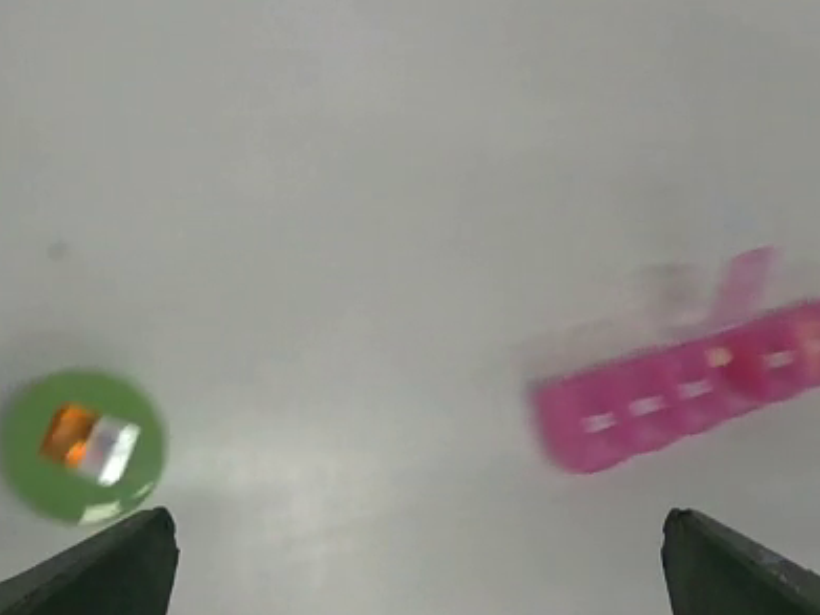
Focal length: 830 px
Question: Can the hand, opened 2 centimetres, get around the green bottle cap? (Y/N)
Answer: N.

